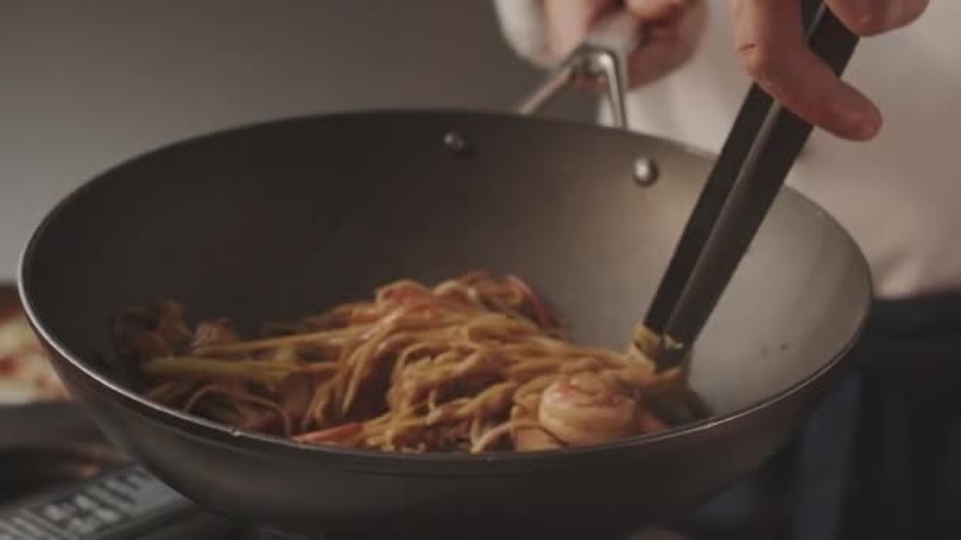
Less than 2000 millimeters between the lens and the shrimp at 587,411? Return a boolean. true
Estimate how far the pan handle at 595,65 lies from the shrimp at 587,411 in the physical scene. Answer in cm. about 22.6 centimeters
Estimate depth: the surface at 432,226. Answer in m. about 0.909 meters
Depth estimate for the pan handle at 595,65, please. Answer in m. about 0.894 meters
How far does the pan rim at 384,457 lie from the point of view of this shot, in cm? about 61.7 centimeters
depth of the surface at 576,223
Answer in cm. about 89.8 centimeters
